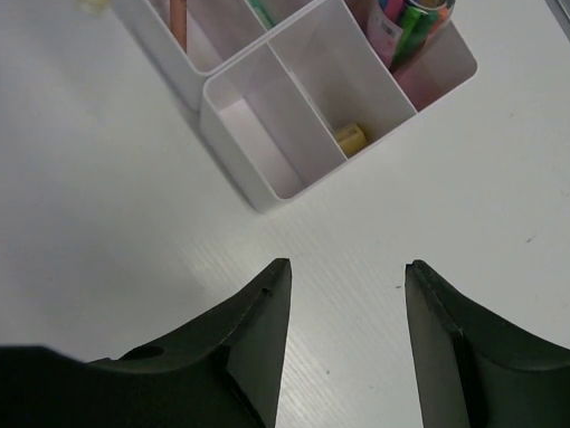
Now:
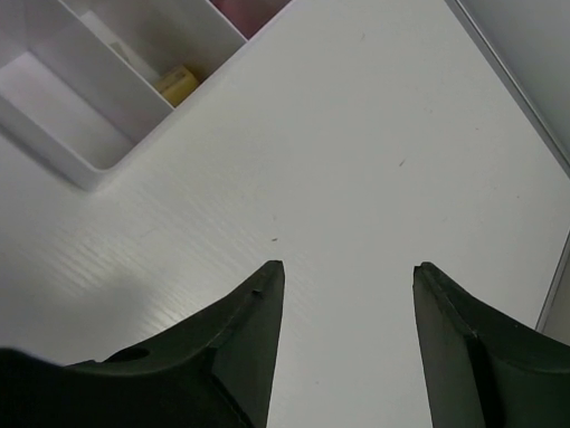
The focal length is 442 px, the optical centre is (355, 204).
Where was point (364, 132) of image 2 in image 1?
[499, 205]
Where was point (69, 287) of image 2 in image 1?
[229, 288]
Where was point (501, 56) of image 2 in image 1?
out of view
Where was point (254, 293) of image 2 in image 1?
on the gripper
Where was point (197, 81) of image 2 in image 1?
[366, 139]
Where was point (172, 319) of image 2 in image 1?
[299, 336]
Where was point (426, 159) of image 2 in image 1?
[556, 241]
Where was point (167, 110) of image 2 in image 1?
[340, 158]
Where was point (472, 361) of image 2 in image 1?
on the gripper
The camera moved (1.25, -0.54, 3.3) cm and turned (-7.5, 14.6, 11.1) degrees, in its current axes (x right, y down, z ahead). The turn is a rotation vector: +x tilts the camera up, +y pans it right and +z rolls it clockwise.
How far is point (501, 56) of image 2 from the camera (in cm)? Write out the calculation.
In image 1: out of view, so can't triangulate
Estimated depth: about 63.2 cm
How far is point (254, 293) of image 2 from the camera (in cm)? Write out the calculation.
In image 1: it moves with the camera, so can't triangulate
Estimated depth: about 10.9 cm
